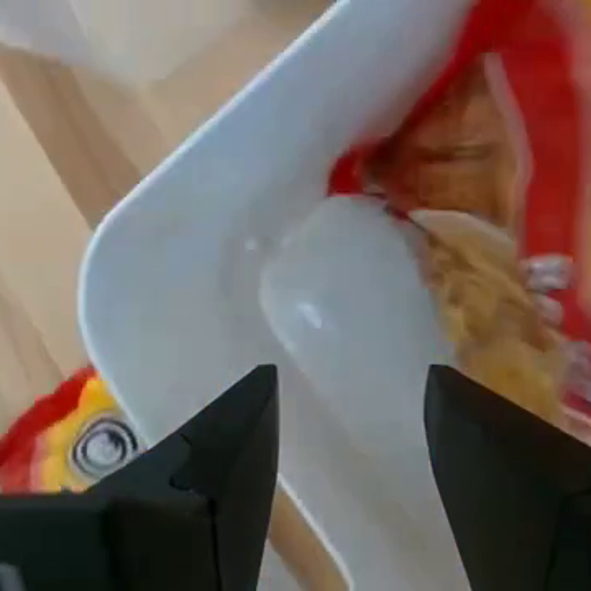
Where's the white bin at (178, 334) relative to the claw, left or right?
a) right
b) left
Answer:
b) left
distance from camera to the white bin?
a) 0.070 m
b) 0.495 m
c) 0.258 m
d) 0.135 m
Answer:
d) 0.135 m
